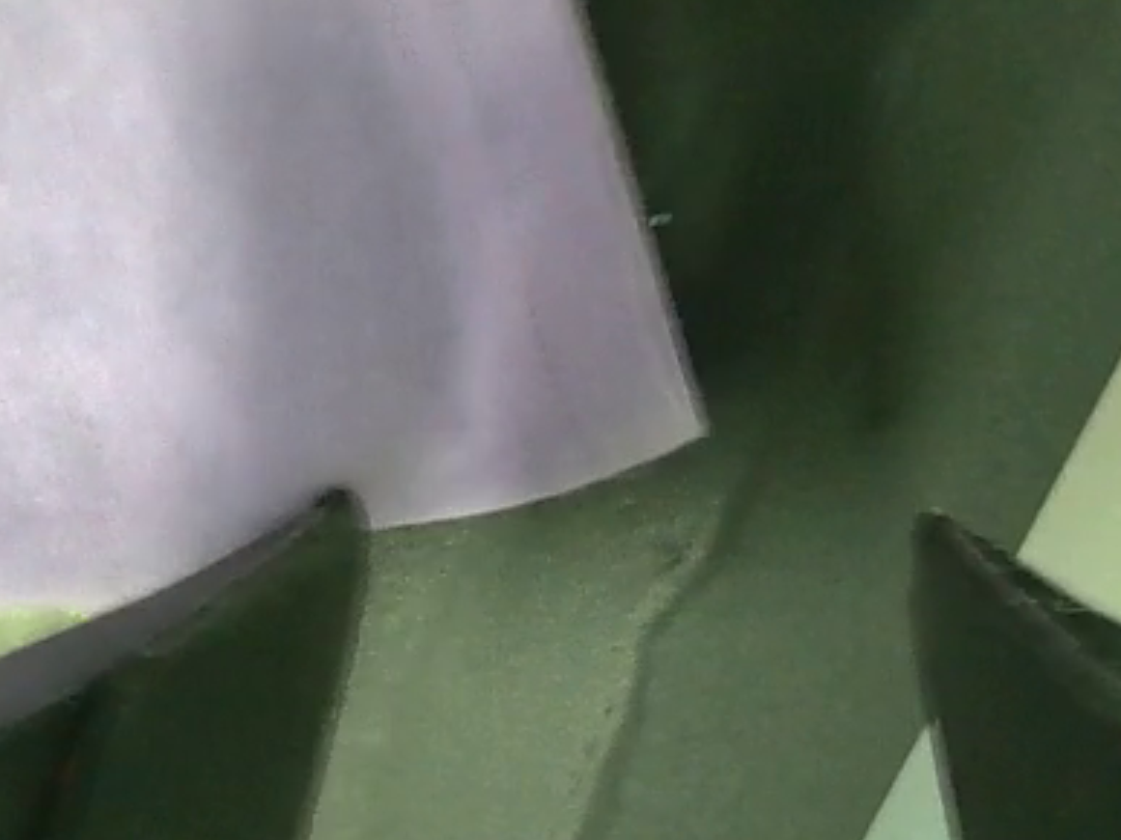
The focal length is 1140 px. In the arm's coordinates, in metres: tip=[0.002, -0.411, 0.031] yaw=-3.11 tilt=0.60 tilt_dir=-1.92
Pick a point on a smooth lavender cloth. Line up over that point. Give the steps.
Smooth lavender cloth: pixel (198, 201)
Going straight down, the gripper lands at: (612, 488)
Gap right in the picture ≈ -0.052 m
Gap up in the picture ≈ 0.043 m
Picture right, in the arm's axes = (cos(yaw), sin(yaw)) = (cos(-3.11), sin(-3.11)) = (-1.000, -0.032)
Picture up, in the arm's axes = (-sin(yaw), cos(yaw)) = (0.032, -1.000)
Move = gap right × picture right + gap up × picture up = -0.052 × (-1.000, -0.032) + 0.043 × (0.032, -1.000) = (0.053, -0.041) m
Target = tip + move = (0.002, -0.411) + (0.053, -0.041) = (0.055, -0.452) m
Length of the move = √(0.053² + (-0.041)²) = 0.067 m
Lined up to begin with (within 0.02 m)? 0.067 ≥ 0.02, so no
